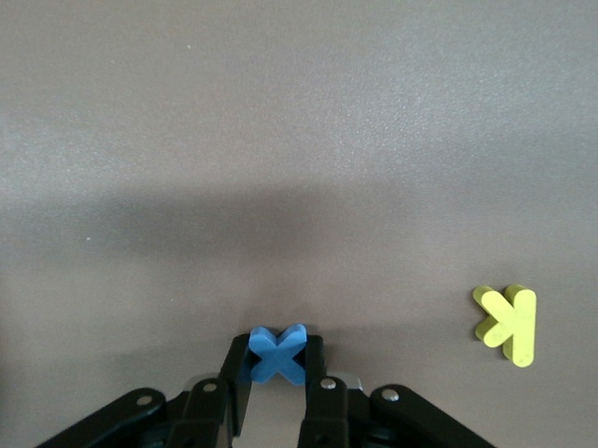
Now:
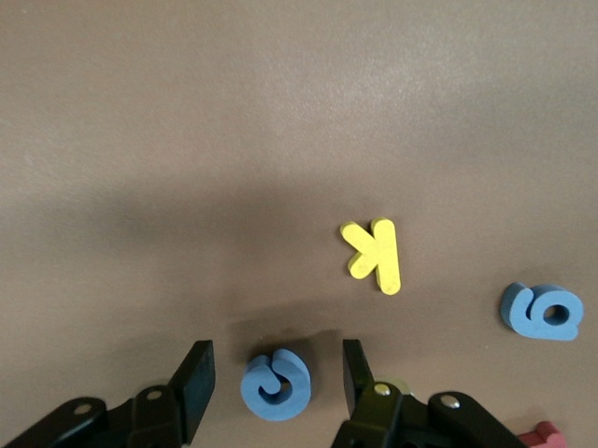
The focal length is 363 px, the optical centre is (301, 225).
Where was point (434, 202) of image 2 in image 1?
[575, 273]
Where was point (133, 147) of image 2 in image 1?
[271, 189]
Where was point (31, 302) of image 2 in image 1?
[141, 334]
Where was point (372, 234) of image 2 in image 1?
[511, 303]
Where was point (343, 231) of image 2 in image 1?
[481, 296]
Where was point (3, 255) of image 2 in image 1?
[121, 283]
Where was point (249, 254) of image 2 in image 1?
[375, 308]
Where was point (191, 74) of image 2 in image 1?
[342, 121]
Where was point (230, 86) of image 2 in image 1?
[381, 136]
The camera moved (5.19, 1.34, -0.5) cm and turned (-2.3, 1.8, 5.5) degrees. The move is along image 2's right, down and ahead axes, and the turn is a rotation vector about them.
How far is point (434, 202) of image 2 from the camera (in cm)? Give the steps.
Same point in image 1: (575, 273)
Lens distortion: small
Corrected for the turn = (575, 273) rotated by (2.3, -1.8, -5.5) degrees = (559, 232)
Disparity in x = 559 − 434 = 125 px
Pixels from centre = 559 − 301 = 258 px
Depth = (focal length × move right − pixels from centre × move ahead) / disparity = (363 × 5.19 − 258 × (-0.5)) / 125 = (1883.97 − (-129)) / 125 = 2012.97 / 125 = 16.1 cm
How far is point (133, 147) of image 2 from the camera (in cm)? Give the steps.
Same point in image 1: (271, 189)
Lens distortion: small
Corrected for the turn = (271, 189) rotated by (2.3, -1.8, -5.5) degrees = (255, 178)
Disparity in x = 255 − 133 = 122 px
Pixels from centre = 255 − 301 = -46 px
Depth = (focal length × move right − pixels from centre × move ahead) / disparity = (363 × 5.19 − (-46) × (-0.5)) / 122 = (1883.97 − 23) / 122 = 1860.97 / 122 = 15.3 cm
